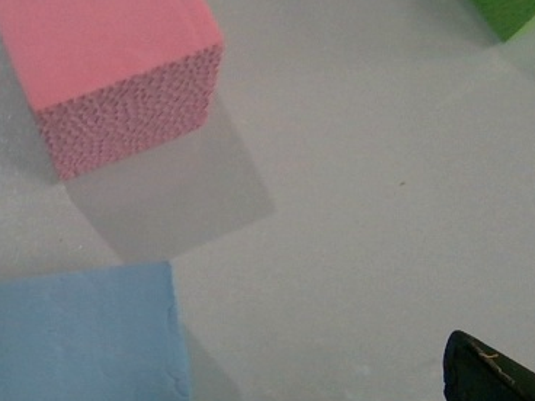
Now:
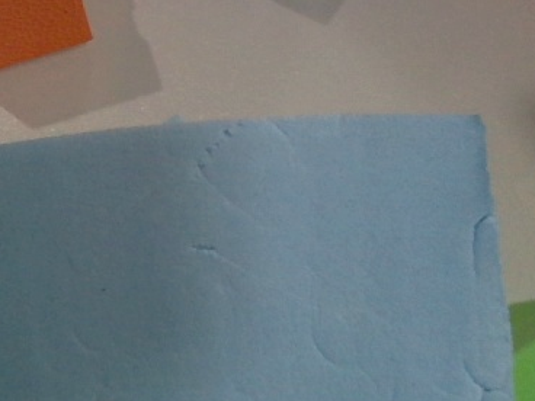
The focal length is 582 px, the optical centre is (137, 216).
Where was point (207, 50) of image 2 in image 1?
out of view
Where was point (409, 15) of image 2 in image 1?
out of view
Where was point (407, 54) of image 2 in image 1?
out of view
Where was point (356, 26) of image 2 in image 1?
out of view
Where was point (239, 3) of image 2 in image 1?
out of view
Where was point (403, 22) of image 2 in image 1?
out of view
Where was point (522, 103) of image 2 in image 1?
out of view
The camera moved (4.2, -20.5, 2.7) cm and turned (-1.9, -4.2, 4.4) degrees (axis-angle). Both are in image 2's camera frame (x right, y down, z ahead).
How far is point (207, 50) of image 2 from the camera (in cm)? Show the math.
Same point in image 1: out of view, so can't triangulate
Depth by eye ≈ 25.6 cm
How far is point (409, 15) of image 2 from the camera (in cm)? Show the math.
Same point in image 1: out of view, so can't triangulate
Depth by eye ≈ 25.3 cm
